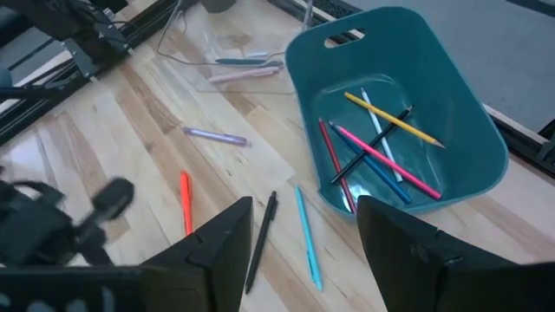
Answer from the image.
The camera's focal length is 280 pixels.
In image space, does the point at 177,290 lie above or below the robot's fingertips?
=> In the camera image, the point at 177,290 is below the robot's fingertips.
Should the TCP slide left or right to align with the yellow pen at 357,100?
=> It's right for the yellow pen at 357,100.
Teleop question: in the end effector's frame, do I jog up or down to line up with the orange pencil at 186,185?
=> You'd move down.
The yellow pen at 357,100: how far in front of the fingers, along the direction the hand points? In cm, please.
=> That'd be 36 centimeters.
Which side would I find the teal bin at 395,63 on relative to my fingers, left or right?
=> For the teal bin at 395,63, it's right.
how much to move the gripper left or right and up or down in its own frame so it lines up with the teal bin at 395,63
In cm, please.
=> Shift 17 centimeters right and 4 centimeters up.
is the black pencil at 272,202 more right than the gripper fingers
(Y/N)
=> N
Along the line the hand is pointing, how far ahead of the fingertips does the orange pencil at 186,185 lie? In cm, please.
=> About 32 centimeters along the axis.
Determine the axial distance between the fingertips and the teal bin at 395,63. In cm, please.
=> Something like 36 centimeters.
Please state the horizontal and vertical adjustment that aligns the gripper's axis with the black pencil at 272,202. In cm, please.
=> Shift 2 centimeters left and 15 centimeters down.
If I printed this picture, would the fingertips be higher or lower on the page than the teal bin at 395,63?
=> In the picture, the fingertips appear lower than the teal bin at 395,63.
